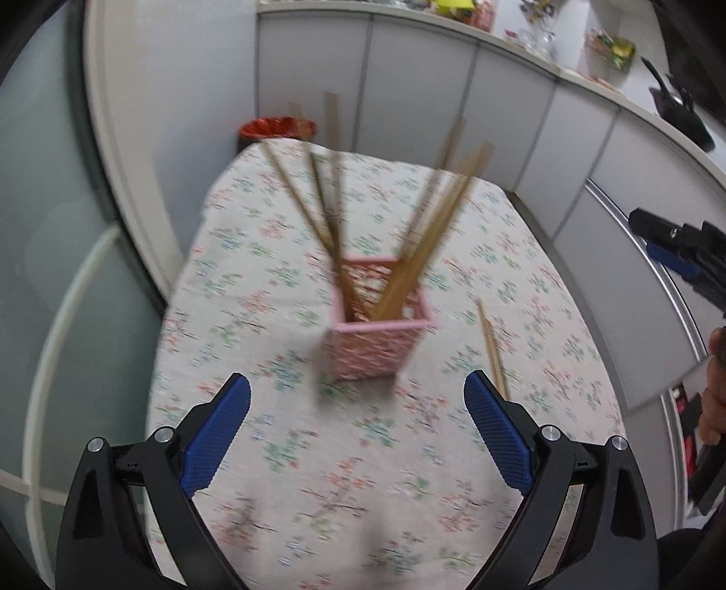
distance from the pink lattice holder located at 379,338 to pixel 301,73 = 40.3 inches
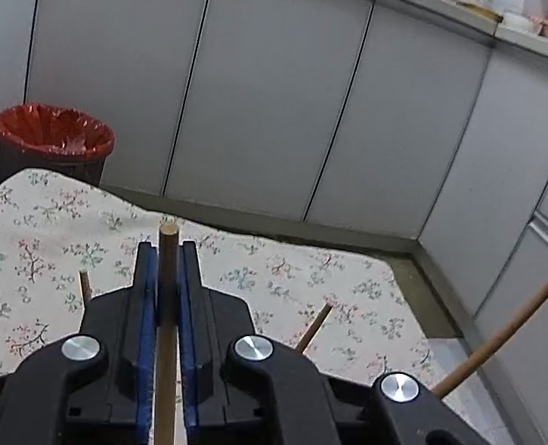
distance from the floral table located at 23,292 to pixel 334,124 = 35.8 inches
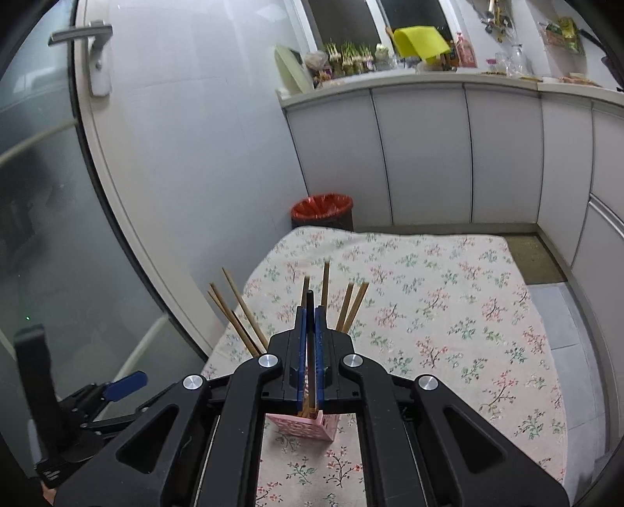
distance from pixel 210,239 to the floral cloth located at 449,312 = 23.2 inches
